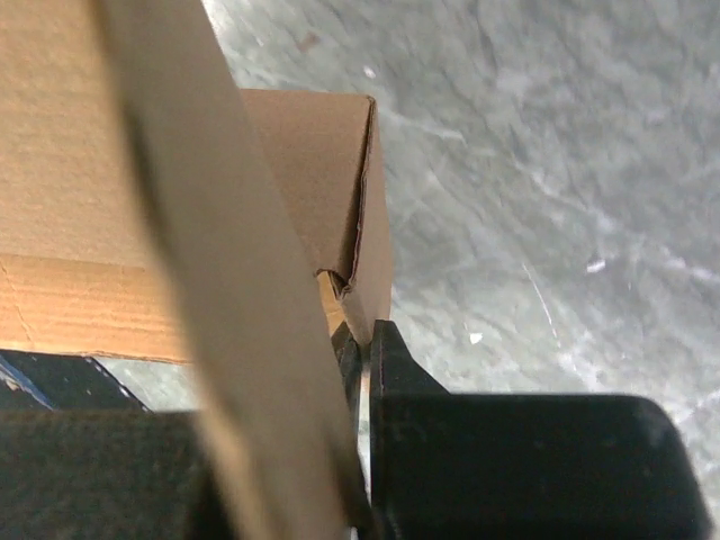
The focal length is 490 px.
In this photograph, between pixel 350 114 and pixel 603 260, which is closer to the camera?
pixel 350 114

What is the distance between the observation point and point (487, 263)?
0.224 meters

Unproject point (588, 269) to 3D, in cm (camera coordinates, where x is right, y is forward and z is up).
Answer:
(10.3, 21.3, 0.0)

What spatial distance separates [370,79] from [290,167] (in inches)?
4.24

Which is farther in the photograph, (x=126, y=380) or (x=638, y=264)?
(x=126, y=380)

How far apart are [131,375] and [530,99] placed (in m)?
0.282

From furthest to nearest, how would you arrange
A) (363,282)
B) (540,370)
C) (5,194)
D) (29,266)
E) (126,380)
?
(126,380) → (540,370) → (29,266) → (363,282) → (5,194)

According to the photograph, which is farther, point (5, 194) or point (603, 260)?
point (603, 260)

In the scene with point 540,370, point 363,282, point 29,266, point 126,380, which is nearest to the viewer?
point 363,282

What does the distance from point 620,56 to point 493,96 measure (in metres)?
0.048

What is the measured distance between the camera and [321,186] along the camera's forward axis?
108mm

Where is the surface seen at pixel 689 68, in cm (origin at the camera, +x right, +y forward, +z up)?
(12.1, 17.0, 7.4)

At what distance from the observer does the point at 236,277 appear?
0.062m

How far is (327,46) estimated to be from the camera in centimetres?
20.0

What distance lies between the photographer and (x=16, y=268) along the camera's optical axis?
0.655 feet

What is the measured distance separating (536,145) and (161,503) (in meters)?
0.197

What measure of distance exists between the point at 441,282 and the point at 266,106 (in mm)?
138

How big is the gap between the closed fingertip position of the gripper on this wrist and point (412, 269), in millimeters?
90

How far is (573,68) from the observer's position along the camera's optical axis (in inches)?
7.08

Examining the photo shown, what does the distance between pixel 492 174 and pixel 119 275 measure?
0.157 m

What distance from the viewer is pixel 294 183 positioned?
0.109 metres

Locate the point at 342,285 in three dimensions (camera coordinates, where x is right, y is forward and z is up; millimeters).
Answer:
(-3, 102, -3)

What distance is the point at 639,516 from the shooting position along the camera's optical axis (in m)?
0.028

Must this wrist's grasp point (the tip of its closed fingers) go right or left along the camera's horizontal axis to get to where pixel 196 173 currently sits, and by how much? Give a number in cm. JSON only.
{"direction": "left", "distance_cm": 2.2}

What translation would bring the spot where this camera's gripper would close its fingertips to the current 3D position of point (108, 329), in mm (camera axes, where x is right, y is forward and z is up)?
(-100, 44, -5)

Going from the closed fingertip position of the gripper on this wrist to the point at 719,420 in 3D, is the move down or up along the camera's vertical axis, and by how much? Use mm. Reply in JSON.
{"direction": "down", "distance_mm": 56}

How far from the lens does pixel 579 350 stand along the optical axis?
232 millimetres
